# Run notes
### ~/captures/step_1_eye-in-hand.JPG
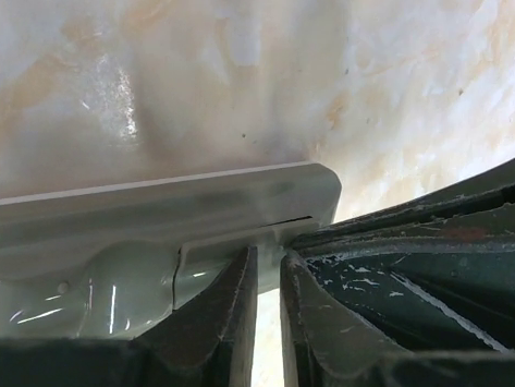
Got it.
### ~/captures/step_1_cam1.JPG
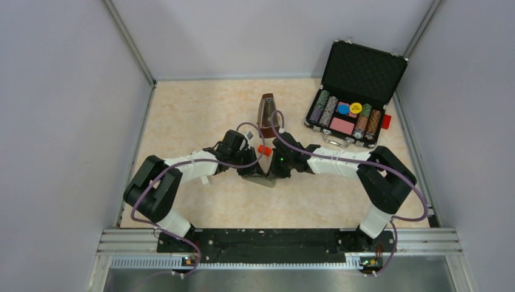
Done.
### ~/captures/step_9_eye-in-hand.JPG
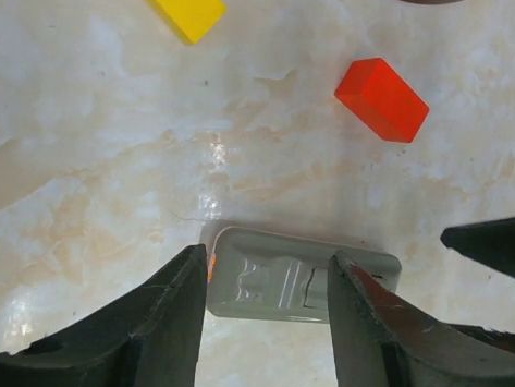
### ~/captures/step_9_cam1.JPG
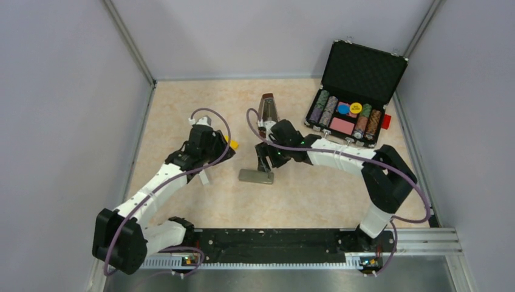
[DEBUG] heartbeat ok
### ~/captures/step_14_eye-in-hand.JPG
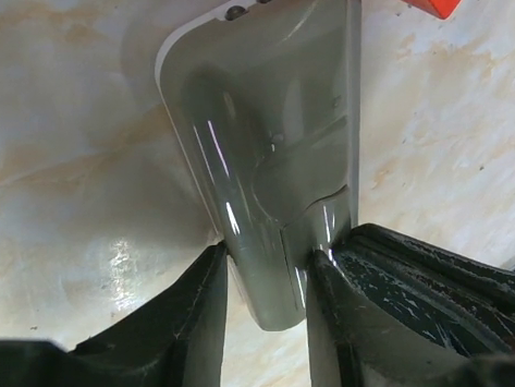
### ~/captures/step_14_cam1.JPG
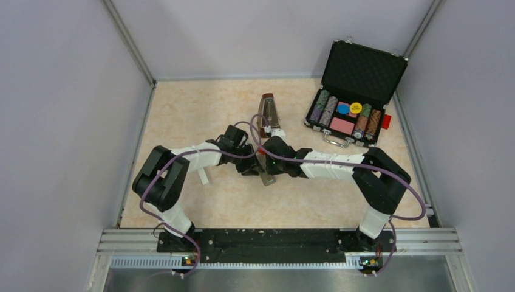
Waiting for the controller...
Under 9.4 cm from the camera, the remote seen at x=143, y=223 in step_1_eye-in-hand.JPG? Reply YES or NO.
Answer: NO
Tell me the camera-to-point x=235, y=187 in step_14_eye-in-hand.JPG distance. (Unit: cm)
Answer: 11.4 cm
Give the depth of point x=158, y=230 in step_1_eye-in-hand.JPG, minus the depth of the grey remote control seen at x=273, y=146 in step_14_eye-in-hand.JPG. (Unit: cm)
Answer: 2.3 cm
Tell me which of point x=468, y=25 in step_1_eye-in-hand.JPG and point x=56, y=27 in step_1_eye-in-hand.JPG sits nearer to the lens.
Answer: point x=56, y=27 in step_1_eye-in-hand.JPG
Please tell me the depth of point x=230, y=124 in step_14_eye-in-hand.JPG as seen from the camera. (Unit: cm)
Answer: 10.0 cm
